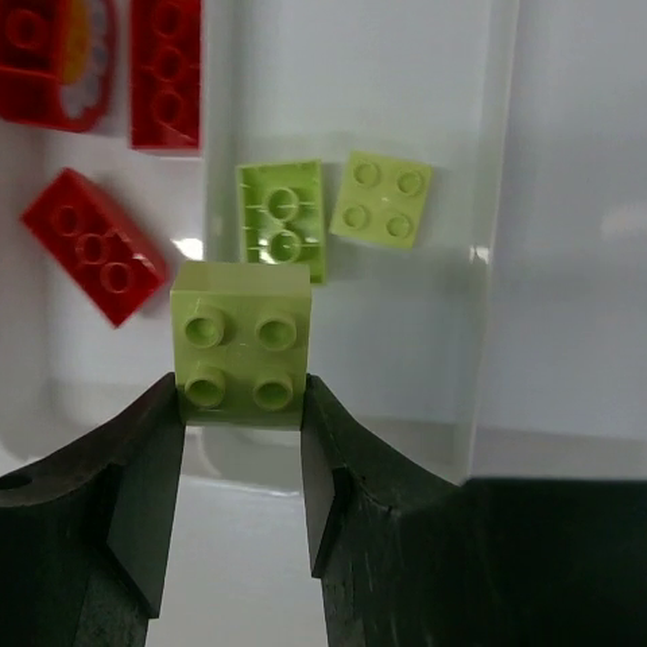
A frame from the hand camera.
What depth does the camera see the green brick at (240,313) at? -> It's about 12.6 cm away.
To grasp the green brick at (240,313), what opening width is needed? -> 3.3 cm
